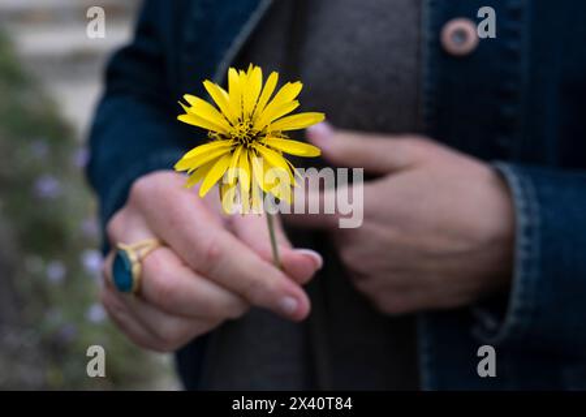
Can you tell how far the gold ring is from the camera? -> 0.410m
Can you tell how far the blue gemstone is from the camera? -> 0.415m
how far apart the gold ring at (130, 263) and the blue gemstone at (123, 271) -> 0.007m
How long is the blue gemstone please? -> 0.014m
